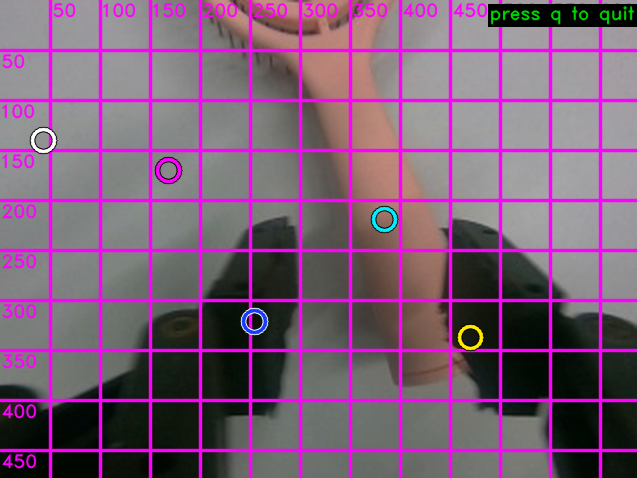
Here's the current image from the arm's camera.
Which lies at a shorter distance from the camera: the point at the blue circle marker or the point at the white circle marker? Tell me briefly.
The point at the blue circle marker.
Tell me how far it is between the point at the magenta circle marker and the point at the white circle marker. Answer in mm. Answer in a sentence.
It comes to 46 mm.
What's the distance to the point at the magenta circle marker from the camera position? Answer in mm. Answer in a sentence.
The point at the magenta circle marker sits about 156 mm away.
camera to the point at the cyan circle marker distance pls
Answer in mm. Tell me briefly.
125 mm, roughly.
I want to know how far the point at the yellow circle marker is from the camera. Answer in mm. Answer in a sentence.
I'd estimate 87 mm.
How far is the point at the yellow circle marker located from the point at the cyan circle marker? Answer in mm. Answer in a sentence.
It comes to 47 mm.
